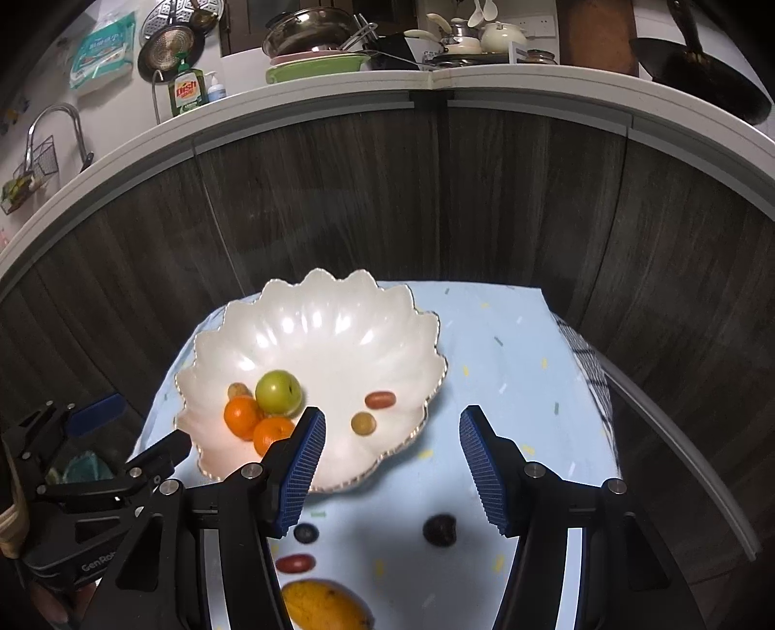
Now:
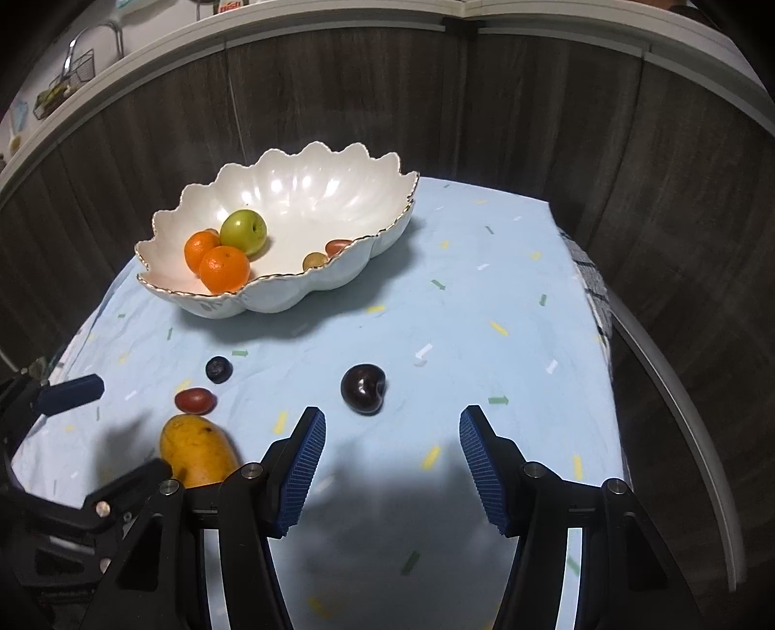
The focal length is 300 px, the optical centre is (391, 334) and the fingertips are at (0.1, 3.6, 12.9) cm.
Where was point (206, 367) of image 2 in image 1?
[295, 534]
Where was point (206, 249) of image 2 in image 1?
[252, 422]
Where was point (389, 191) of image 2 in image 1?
[406, 329]
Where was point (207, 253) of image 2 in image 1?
[256, 427]
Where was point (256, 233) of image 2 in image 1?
[293, 394]
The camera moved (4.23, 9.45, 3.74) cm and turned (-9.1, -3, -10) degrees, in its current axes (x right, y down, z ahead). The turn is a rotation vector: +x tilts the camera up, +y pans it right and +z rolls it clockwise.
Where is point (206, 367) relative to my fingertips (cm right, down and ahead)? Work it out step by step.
Same point in image 1: (295, 534)
Lens distortion: noticeable, but triangulation still works here
Without the rotation = (295, 534) rotated by (9.1, 3, 10) degrees = (293, 453)
Disparity in x = 293 - 206 = 87 px
Pixels from centre = 293 - 391 = -98 px
Depth = (focal length * move right - pixels from centre * move ahead) / disparity = (300 * 4.23 - (-98) * 3.74) / 87 = (1269 - (-366.52)) / 87 = 1635.52 / 87 = 18.8 cm
Right of the camera: about -13.5 cm
Down from the camera: about 2.4 cm
From the fingertips = (right, down, depth) - fingertips = (-13.5, 2.4, 18.8) - (0.1, 3.6, 12.9) = (-13.6, -1.2, 5.9) cm
Would the fingertips close on that exact spot? no
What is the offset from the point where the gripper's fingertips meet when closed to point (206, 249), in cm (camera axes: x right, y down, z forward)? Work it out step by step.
Same point in image 1: (252, 422)
Lens distortion: too large to triangulate
Depth: about 23.2 cm
Right of the camera: about -17.3 cm
Down from the camera: about -7.9 cm
From the fingertips = (right, down, depth) - fingertips = (-17.3, -7.9, 23.2) - (0.1, 3.6, 12.9) = (-17.4, -11.5, 10.3) cm
Would the fingertips close on that exact spot? no
